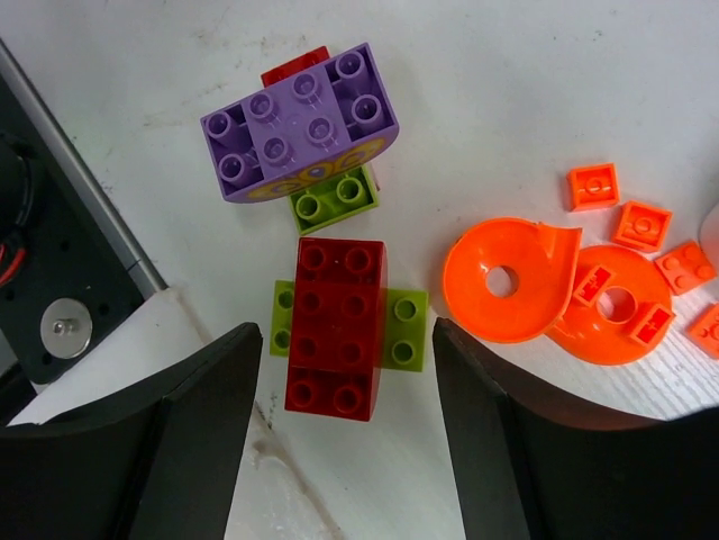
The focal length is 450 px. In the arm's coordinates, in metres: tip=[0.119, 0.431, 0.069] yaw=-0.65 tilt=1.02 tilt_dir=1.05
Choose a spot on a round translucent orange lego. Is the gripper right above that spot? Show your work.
Round translucent orange lego: pixel (537, 253)
Where the gripper would land: (350, 330)
Gap right in the image ~ 0.067 m
Gap up in the image ~ 0.029 m
Image right, in the arm's axes = (cos(yaw), sin(yaw)) = (cos(-0.65), sin(-0.65)) = (0.796, -0.605)
Image up, in the arm's axes = (-sin(yaw), cos(yaw)) = (0.605, 0.796)
Move = gap right * image right + gap up * image up = 0.067 * (0.796, -0.605) + 0.029 * (0.605, 0.796) = (0.071, -0.017) m
Target = tip + move = (0.119, 0.431) + (0.071, -0.017) = (0.190, 0.414) m
Distance to move = sqrt(0.071**2 + (-0.017)**2) = 0.073 m
Lined up (within 0.02 m)? 0.073 >= 0.02, so no
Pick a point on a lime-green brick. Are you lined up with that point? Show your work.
Lime-green brick: pixel (348, 194)
Where the gripper would land: (350, 330)
Gap right in the image ~ 0.000 m
Gap up in the image ~ 0.050 m
Image right, in the arm's axes = (cos(yaw), sin(yaw)) = (cos(-0.65), sin(-0.65)) = (0.796, -0.605)
Image up, in the arm's axes = (-sin(yaw), cos(yaw)) = (0.605, 0.796)
Move = gap right * image right + gap up * image up = 0.000 * (0.796, -0.605) + 0.050 * (0.605, 0.796) = (0.030, 0.040) m
Target = tip + move = (0.119, 0.431) + (0.030, 0.040) = (0.149, 0.471) m
Distance to move = sqrt(0.030**2 + 0.040**2) = 0.050 m
Lined up (within 0.02 m)? 0.050 >= 0.02, so no
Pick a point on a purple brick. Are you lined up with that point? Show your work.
Purple brick: pixel (322, 120)
Where the gripper would land: (350, 330)
Gap right in the image ~ -0.002 m
Gap up in the image ~ 0.066 m
Image right, in the arm's axes = (cos(yaw), sin(yaw)) = (cos(-0.65), sin(-0.65)) = (0.796, -0.605)
Image up, in the arm's axes = (-sin(yaw), cos(yaw)) = (0.605, 0.796)
Move = gap right * image right + gap up * image up = -0.002 * (0.796, -0.605) + 0.066 * (0.605, 0.796) = (0.038, 0.054) m
Target = tip + move = (0.119, 0.431) + (0.038, 0.054) = (0.157, 0.485) m
Distance to move = sqrt(0.038**2 + 0.054**2) = 0.066 m
Lined up (within 0.02 m)? 0.066 >= 0.02, so no
